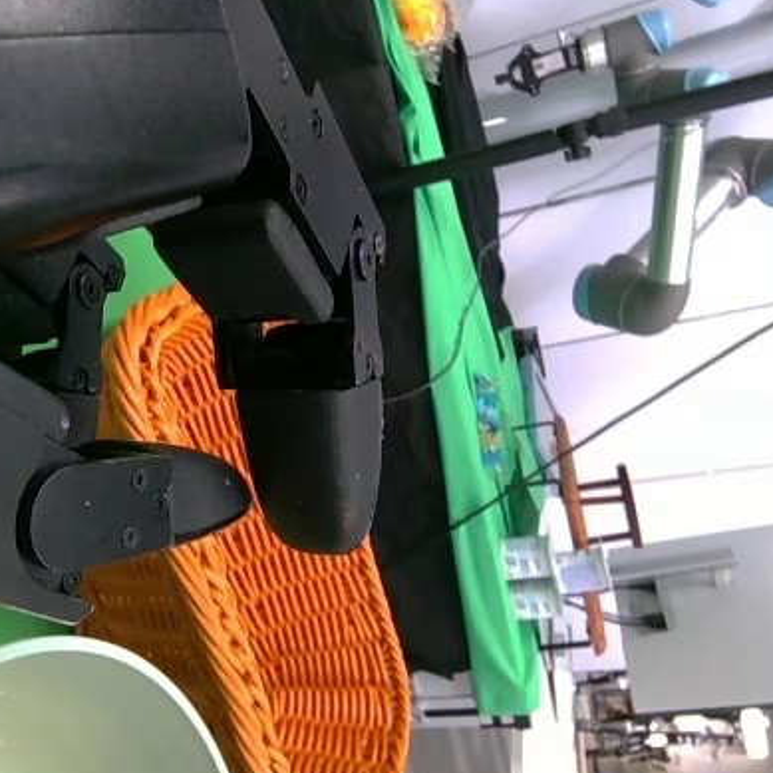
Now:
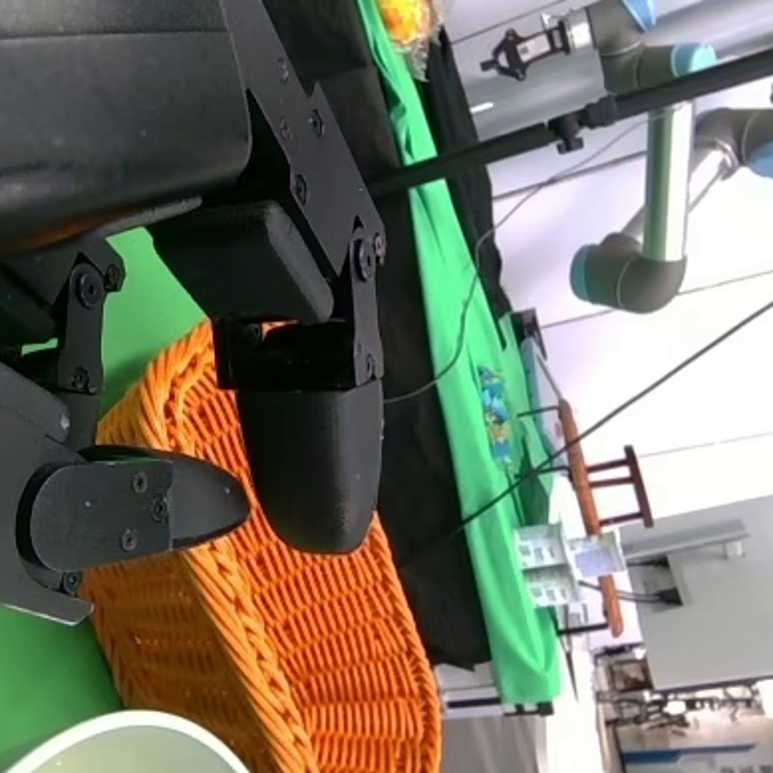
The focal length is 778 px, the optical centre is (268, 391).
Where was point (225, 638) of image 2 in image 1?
[188, 593]
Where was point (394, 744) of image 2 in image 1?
[361, 732]
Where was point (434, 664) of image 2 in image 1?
[411, 664]
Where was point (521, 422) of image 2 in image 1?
[515, 435]
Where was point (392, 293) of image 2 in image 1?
[392, 294]
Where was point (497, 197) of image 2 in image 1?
[504, 214]
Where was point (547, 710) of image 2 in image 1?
[524, 724]
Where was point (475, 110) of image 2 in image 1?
[488, 123]
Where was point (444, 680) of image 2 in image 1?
[422, 688]
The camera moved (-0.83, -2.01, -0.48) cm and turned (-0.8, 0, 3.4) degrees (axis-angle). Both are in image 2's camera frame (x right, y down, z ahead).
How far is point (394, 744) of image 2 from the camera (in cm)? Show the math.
Match in image 1: (361, 732)
Lens distortion: small
Corrected for the turn = (361, 732) rotated by (0.8, 0, -3.4) degrees = (380, 713)
Shift in y = 713 - 744 = -31 px
Pixels from centre = 713 - 391 = 322 px
Depth = (focal length * move down - pixels from centre * move ahead) / shift = (778 * (-2.01) - 322 * (-0.48)) / (-31) = (-1563.78 - (-154.56)) / (-31) = -1409.22 / (-31) = 45.5 cm
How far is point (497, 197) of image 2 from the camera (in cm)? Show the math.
Match in image 1: (504, 214)
Lens distortion: small
Corrected for the turn = (504, 214) rotated by (0.8, 0, -3.4) degrees = (494, 189)
Shift in y = 189 - 197 = -8 px, too small to triangulate
Depth by eye: about 188.0 cm
